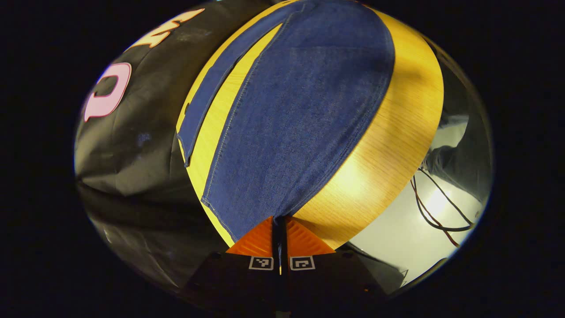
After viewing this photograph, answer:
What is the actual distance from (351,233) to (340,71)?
0.538ft

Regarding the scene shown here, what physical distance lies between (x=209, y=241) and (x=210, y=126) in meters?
0.377

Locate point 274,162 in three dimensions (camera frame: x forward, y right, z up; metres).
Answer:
(0.144, -0.008, 0.000)

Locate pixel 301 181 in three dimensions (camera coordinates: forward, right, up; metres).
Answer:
(0.124, 0.017, -0.020)

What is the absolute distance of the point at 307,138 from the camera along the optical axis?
12.2 centimetres

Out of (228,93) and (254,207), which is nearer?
(254,207)

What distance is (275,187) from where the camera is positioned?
0.468 feet

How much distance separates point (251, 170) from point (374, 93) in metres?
0.156

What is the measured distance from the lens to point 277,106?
144 mm

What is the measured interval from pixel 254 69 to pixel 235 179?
0.190m

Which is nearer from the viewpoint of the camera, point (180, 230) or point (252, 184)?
point (252, 184)

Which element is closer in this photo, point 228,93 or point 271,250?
point 271,250

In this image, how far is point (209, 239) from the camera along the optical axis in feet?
1.107

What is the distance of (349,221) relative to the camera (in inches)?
3.86

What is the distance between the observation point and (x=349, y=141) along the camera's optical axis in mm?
98

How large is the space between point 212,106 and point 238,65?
0.113 meters

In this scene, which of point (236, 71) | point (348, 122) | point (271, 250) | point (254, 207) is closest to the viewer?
point (271, 250)

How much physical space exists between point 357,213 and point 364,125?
79mm

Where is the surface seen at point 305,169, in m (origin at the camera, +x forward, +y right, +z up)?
(0.122, 0.020, -0.008)

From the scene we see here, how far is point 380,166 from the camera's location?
8.6cm

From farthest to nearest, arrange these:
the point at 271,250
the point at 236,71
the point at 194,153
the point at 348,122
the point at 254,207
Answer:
the point at 194,153 → the point at 236,71 → the point at 254,207 → the point at 348,122 → the point at 271,250

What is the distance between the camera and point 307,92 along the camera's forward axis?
0.397 ft

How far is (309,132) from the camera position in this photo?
4.79 inches
